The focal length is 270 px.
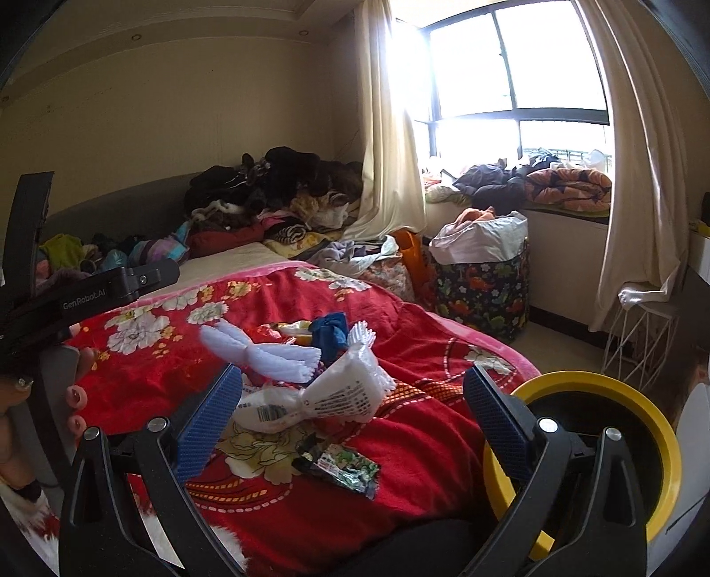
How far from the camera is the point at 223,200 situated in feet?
5.29

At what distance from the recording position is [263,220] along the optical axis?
67.96 inches

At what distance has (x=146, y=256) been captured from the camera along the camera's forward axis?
40.28 inches

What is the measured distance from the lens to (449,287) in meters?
1.28

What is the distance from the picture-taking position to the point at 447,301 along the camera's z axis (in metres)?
1.33

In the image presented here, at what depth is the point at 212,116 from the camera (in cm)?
187.8

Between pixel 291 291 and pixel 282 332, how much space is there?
0.813ft

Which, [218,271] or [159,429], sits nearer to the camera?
[159,429]

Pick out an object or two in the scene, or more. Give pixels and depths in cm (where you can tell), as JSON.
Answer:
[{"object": "snack packet", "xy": [342, 471], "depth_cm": 19.7}, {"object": "yellow-rimmed black bin", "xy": [621, 400]}, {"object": "printed wrapper", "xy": [324, 400], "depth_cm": 23.8}]

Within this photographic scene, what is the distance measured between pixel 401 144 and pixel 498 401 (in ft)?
6.30

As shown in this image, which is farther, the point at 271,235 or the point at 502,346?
the point at 271,235

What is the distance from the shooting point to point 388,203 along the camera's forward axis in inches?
71.06

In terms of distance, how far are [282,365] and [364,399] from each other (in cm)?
9.1

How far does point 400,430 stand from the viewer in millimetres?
252

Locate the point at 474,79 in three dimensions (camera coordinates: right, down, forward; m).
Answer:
(1.097, -1.929, 1.723)

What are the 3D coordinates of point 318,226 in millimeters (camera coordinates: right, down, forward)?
(-244, -454, 1855)

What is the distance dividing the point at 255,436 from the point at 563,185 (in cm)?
158.2

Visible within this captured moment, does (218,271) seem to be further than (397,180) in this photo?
No
